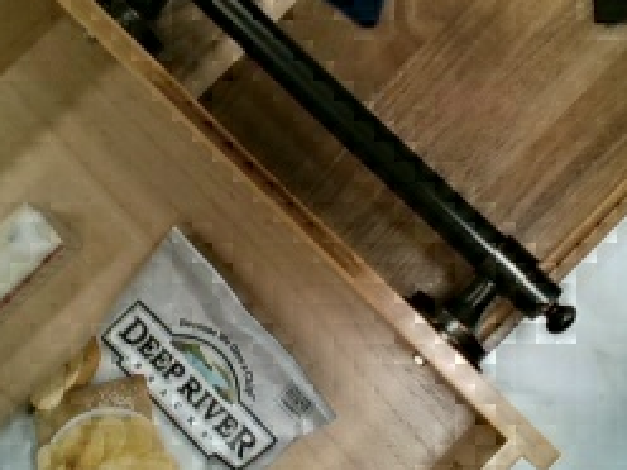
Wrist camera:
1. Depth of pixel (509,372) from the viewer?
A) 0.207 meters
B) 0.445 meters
B
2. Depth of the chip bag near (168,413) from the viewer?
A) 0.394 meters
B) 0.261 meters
A
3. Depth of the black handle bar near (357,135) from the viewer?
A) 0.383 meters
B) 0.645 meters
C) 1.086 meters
A
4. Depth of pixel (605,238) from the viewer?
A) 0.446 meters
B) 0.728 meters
A
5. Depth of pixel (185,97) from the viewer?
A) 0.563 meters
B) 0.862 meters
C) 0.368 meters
C
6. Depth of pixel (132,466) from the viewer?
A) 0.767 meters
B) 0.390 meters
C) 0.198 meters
B
